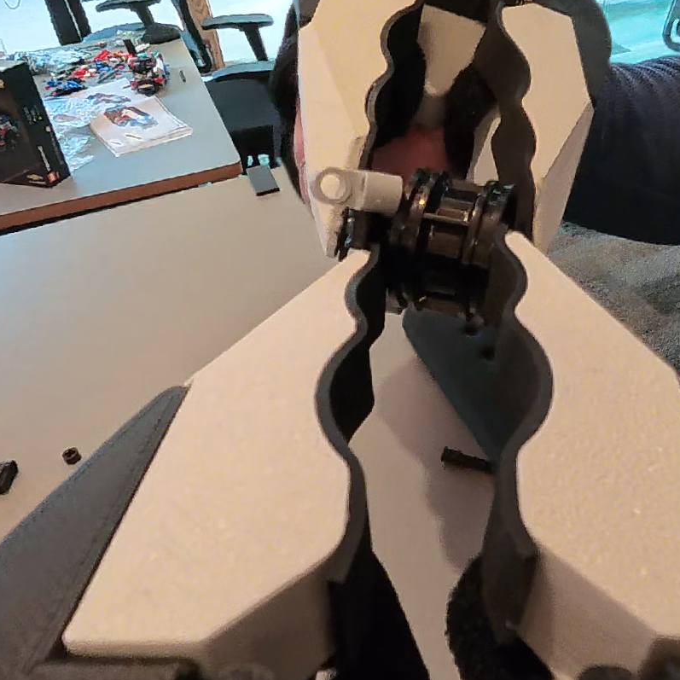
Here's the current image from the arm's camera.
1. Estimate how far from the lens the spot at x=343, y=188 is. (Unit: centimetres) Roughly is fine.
About 14 centimetres.
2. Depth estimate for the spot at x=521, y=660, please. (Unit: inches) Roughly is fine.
Somewhere near 10 inches.
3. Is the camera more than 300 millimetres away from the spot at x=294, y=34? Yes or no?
No.
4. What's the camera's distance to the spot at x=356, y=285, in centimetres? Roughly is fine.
Depth: 12 centimetres.
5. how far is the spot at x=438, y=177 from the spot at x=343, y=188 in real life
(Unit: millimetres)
Straight line: 20 millimetres.
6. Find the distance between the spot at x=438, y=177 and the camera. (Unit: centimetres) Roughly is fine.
I'd estimate 14 centimetres.
